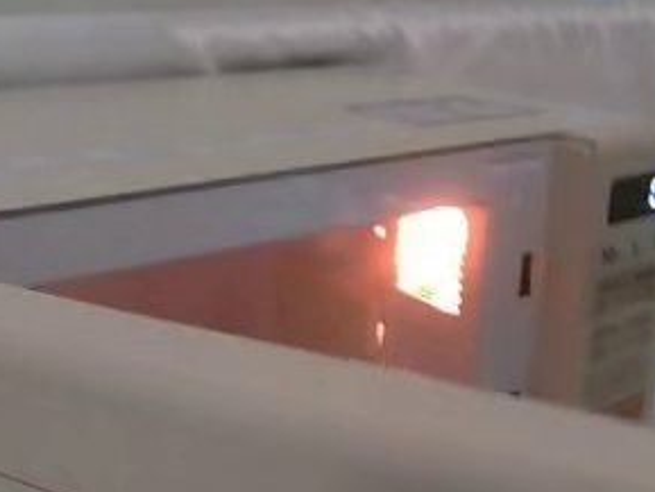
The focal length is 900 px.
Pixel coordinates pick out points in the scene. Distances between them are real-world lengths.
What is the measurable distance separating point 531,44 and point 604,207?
1.377 feet

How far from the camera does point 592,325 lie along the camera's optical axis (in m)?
0.469

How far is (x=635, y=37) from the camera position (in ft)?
3.025

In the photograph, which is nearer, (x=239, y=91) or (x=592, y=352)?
(x=592, y=352)

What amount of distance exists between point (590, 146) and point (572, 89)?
1.540ft

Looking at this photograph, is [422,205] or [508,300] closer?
[422,205]

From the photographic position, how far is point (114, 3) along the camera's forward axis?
70.4 centimetres

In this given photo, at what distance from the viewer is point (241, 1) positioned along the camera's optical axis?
0.783 metres

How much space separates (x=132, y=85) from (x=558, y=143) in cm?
27.5

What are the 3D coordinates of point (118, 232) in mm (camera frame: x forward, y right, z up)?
(301, -70, 5)

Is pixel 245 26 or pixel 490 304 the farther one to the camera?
pixel 245 26

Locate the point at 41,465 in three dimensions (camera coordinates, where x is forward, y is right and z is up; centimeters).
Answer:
(19.6, -6.3, -4.9)

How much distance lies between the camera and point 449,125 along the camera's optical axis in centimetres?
44.2

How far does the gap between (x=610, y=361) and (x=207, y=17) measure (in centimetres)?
35.5

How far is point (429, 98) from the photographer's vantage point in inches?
20.86

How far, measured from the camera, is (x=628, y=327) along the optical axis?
1.609ft

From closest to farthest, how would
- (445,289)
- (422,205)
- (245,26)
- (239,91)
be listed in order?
(422,205), (445,289), (239,91), (245,26)

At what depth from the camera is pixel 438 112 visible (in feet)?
1.590

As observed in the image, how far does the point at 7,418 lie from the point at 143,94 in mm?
365

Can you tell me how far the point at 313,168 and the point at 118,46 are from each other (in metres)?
0.285

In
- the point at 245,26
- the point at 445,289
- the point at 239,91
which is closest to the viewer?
the point at 445,289

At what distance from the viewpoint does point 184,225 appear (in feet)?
1.038

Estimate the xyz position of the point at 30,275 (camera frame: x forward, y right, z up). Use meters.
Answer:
(0.285, -0.096, -0.010)
